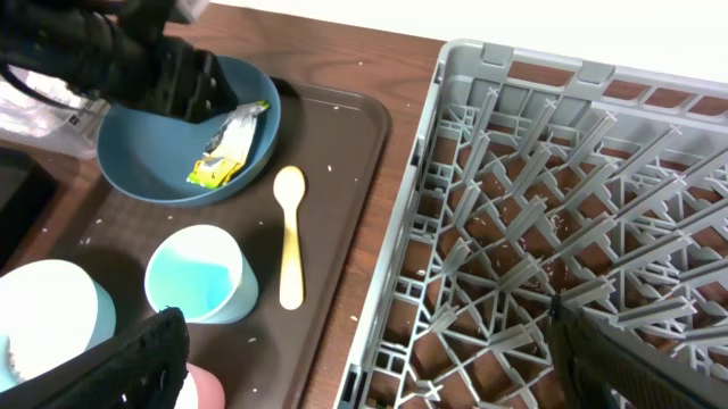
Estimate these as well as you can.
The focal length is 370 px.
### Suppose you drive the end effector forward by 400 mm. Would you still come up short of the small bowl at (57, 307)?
Nope.

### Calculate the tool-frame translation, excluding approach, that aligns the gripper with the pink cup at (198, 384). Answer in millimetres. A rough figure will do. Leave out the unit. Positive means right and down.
-118, 159

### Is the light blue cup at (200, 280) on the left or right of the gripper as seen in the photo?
left

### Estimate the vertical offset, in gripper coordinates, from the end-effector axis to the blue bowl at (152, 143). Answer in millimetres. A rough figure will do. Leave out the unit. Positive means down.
46

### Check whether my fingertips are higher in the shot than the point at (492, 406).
Yep.

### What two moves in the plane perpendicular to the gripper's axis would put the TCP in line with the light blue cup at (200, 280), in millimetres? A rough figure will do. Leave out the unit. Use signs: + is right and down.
-144, 128

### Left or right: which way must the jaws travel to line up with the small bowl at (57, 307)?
left

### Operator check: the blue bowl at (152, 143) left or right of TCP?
left

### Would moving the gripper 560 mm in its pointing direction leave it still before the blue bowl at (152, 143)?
Nope.

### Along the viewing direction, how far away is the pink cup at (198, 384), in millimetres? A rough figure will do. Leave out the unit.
265

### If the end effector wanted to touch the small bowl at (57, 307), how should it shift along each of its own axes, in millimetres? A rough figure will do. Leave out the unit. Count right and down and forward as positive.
-291, 165, 202

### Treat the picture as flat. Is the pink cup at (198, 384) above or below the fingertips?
Below.

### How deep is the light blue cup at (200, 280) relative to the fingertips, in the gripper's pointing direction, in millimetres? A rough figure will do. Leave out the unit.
197

